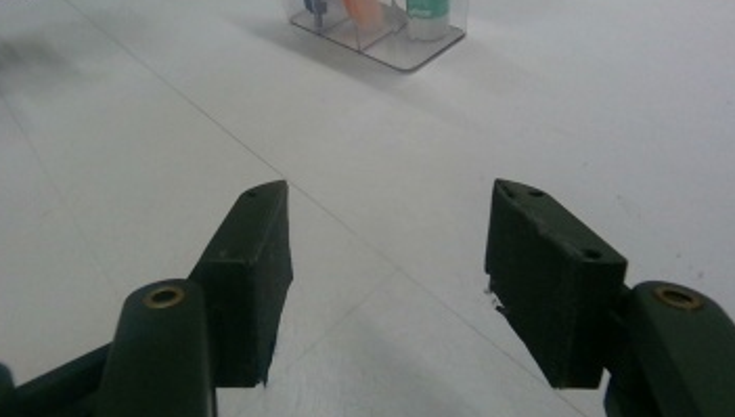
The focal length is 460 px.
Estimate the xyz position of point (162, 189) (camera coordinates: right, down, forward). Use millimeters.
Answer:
(-108, -10, 234)

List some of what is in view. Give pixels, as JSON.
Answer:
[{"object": "clear plastic organiser", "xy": [375, 32]}]

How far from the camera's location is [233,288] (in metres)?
0.072

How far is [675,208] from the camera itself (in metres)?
0.187

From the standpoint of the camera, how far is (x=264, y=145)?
0.807ft

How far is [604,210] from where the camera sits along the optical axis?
0.190 metres

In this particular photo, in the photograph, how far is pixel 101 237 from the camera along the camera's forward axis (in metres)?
0.217

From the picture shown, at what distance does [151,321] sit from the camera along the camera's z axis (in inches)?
2.44

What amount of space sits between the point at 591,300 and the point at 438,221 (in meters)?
0.125

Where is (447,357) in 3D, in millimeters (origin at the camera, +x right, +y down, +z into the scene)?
(27, 51, 160)

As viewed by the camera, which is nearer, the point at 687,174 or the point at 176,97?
the point at 687,174

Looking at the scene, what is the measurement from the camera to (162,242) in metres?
0.211

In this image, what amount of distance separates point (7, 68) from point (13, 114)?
3.23 inches

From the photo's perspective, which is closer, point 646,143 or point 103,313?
point 103,313

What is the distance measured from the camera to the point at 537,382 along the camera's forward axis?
0.496 ft

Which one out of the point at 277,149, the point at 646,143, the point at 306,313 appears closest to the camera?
the point at 306,313

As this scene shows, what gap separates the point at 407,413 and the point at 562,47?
0.740 ft

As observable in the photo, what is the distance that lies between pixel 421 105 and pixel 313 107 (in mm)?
63
